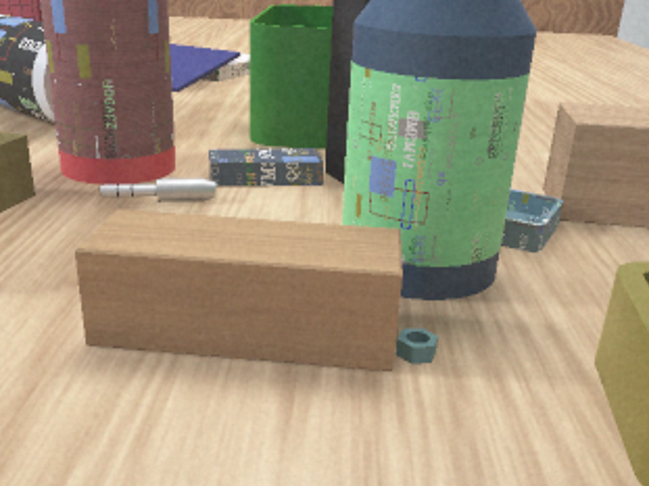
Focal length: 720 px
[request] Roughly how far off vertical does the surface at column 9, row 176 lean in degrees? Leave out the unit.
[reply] 0
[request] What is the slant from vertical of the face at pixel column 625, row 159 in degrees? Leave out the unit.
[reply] 0
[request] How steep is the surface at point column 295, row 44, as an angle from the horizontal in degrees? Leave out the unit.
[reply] 90
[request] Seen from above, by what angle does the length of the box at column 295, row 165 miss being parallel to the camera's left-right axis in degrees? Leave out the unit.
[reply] 10
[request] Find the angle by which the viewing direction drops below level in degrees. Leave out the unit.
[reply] 22
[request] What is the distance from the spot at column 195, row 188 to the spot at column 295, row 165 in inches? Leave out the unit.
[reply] 2.5
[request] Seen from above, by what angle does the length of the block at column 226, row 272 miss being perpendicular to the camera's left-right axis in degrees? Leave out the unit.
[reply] 86
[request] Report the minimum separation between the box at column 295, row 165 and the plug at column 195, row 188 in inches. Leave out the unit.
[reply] 0.7
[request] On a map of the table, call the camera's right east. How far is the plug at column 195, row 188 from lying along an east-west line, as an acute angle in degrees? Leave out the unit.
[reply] 10
